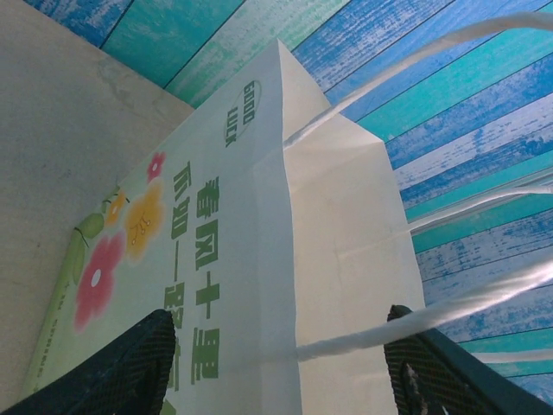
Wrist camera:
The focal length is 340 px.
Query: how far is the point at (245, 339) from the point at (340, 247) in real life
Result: distance from the point at (340, 247) to the point at (245, 339) is roughly 12.1 cm
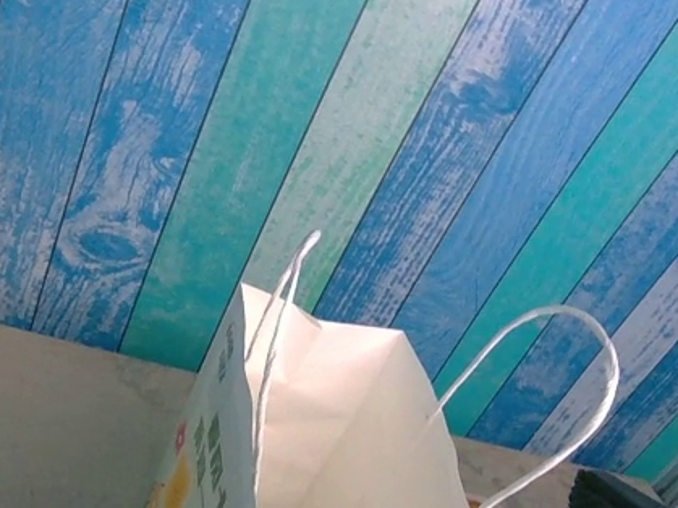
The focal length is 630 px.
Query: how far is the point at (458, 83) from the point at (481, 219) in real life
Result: distance from the point at (481, 219) to the point at (458, 83) is roughly 15.3 cm
